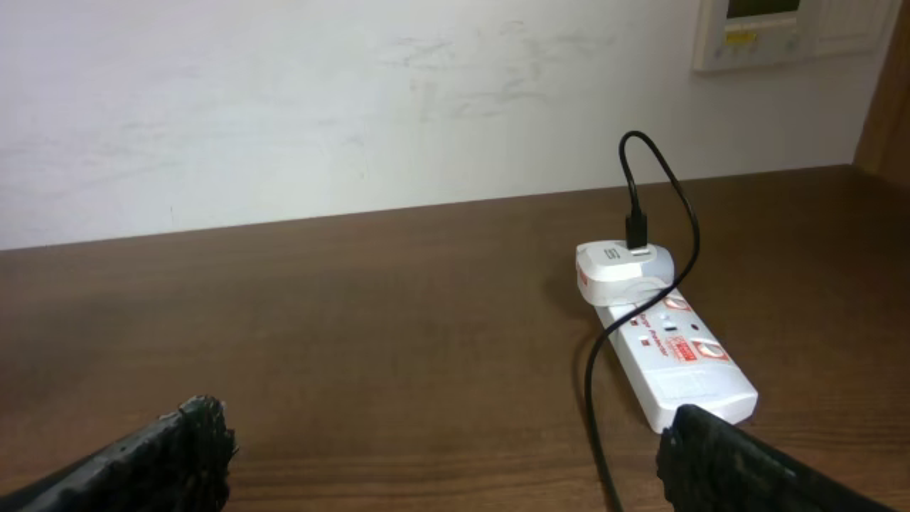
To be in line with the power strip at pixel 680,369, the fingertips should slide 14.4 centimeters right.
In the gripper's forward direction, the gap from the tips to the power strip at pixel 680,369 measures 16.5 centimeters.
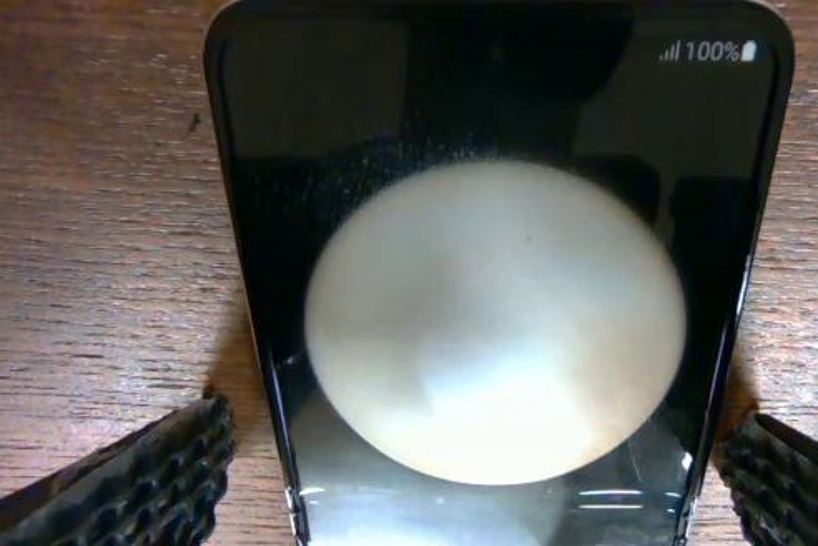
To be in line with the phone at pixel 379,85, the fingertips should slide 1.3 centimeters left.
